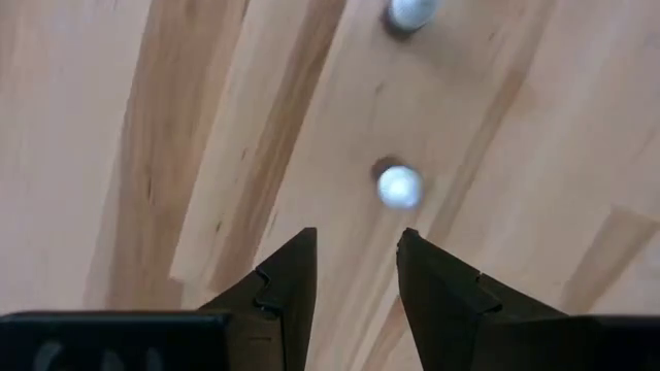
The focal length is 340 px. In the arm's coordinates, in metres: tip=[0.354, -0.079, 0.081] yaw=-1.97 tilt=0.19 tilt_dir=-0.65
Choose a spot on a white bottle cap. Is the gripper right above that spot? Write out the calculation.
White bottle cap: at (398, 186)
Spot straight below the gripper: (345, 200)
Error right in the image ≈ 0.019 m
Error up in the image ≈ 0.014 m
Image right, in the arm's axes = (cos(yaw), sin(yaw)) = (cos(-1.97), sin(-1.97)) = (-0.389, -0.921)
Image up, in the arm's axes = (-sin(yaw), cos(yaw)) = (0.921, -0.389)
Move = error right × image right + error up × image up = 0.019 × (-0.389, -0.921) + 0.014 × (0.921, -0.389) = (0.006, -0.023) m
New position = tip + move = (0.354, -0.079) + (0.006, -0.023) = (0.360, -0.102) m
Distance to move = √(0.006² + (-0.023)²) = 0.024 m
Lined up (within 0.02 m)? 0.024 ≥ 0.02, so no
